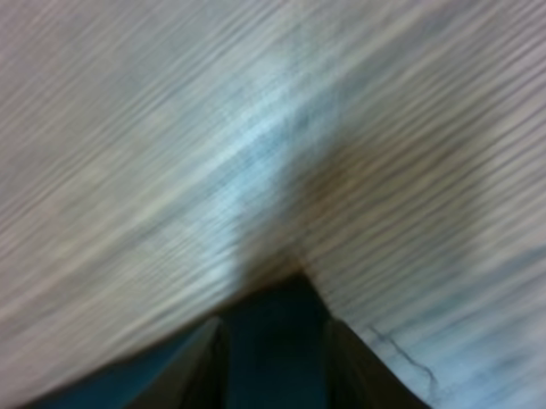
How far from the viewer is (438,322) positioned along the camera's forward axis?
0.13 m

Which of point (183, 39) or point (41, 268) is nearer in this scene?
point (183, 39)

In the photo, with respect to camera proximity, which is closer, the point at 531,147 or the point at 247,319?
the point at 531,147

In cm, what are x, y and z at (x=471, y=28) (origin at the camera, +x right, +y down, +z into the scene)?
(6.3, -5.6, 11.6)

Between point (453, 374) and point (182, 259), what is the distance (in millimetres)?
108

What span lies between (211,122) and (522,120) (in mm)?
104

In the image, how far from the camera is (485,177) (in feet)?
0.40

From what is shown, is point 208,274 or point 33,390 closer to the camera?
point 208,274

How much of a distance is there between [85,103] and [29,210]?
0.167 feet

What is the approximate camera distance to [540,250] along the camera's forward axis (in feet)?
0.40

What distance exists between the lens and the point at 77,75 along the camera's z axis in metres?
0.14

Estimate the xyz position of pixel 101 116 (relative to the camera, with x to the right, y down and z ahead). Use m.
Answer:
(-0.065, -0.034, 0.140)

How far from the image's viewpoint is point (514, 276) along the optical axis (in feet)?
0.41

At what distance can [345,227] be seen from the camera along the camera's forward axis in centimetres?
13.1

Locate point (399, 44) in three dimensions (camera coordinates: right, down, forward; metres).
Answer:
(0.042, -0.053, 0.120)

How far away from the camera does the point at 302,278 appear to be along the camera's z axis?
0.14 m

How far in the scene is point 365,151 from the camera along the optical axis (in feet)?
0.41

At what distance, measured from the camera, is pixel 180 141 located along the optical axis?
136mm

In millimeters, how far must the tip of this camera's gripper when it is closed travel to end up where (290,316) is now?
44

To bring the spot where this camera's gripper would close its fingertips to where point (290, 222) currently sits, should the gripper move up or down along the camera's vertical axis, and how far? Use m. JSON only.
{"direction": "up", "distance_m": 0.028}

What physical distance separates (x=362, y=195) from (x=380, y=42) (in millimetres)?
51

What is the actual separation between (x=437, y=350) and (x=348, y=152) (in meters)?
0.08

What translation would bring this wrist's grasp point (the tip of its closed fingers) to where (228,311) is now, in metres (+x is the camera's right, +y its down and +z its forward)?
(-0.017, 0.007, 0.047)

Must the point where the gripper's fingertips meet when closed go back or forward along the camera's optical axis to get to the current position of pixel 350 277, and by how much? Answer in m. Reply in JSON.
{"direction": "forward", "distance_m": 0.038}
